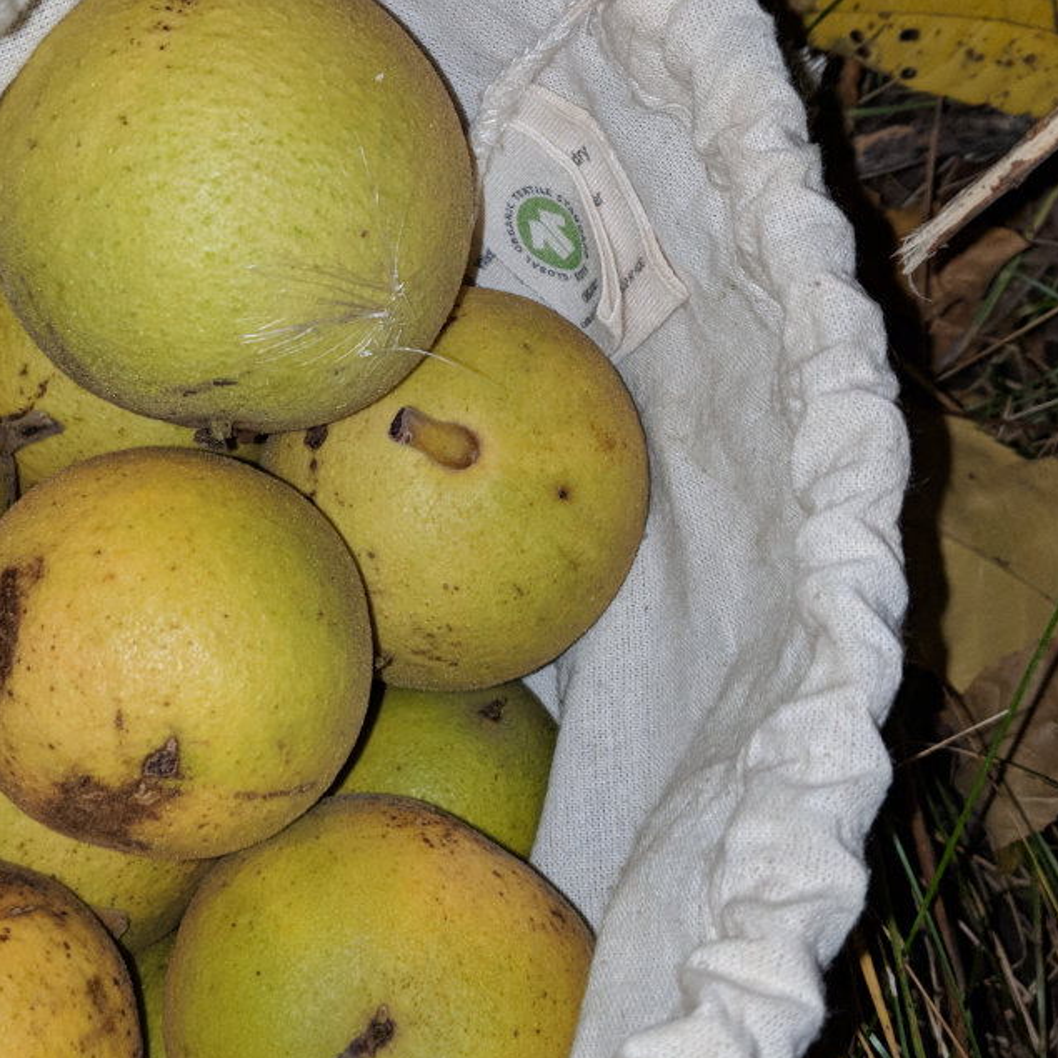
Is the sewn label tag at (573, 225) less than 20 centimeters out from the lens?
No
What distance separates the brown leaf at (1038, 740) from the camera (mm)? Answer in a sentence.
The brown leaf at (1038, 740) lies at roughly 360 millimeters from the camera.
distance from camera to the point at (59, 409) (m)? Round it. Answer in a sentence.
Looking through the camera, the point at (59, 409) is about 0.29 meters away.
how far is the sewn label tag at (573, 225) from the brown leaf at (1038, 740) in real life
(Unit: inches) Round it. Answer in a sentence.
The distance from the brown leaf at (1038, 740) to the sewn label tag at (573, 225) is 5 inches.
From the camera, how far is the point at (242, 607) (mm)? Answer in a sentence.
The depth of the point at (242, 607) is 258 millimeters.
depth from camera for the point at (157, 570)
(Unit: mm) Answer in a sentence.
The point at (157, 570) has a depth from the camera of 258 millimeters.
